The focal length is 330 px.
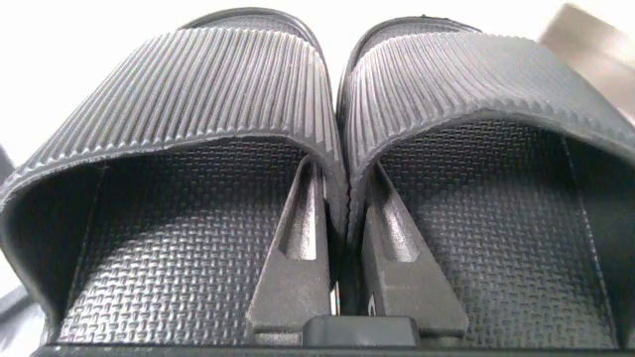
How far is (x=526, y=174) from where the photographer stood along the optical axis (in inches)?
4.75

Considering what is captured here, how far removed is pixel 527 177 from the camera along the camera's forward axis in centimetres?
12.1

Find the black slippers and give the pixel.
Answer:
(198,129)
